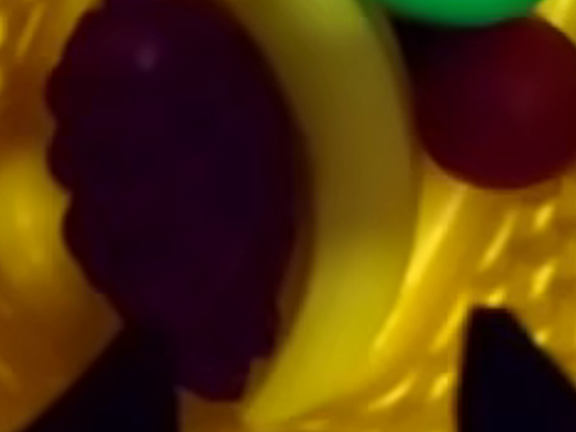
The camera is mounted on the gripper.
Tell me the distance from the camera to the small red fruit at 505,102. I need it in centimetres. Return JSON. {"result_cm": 21.5}
Could you estimate how far the banana at 342,132 is from the camera (centimetres)? Return JSON. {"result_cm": 22.1}
Given the spot at 80,25 and the spot at 317,413, return the one closer to the camera. Return JSON. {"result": "spot at 80,25"}
Estimate the distance that separates the banana at 342,132 and the spot at 342,228. I need it in centimetres. Return JSON. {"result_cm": 2.5}
What is the depth value of the spot at 428,60 (centimetres)? Return JSON. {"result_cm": 22.4}
How far away from the viewer does the spot at 152,80 sit (centimetres)? Return JSON. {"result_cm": 19.7}
The spot at 545,181 — depth (centimetres)? Return JSON. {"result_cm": 22.8}
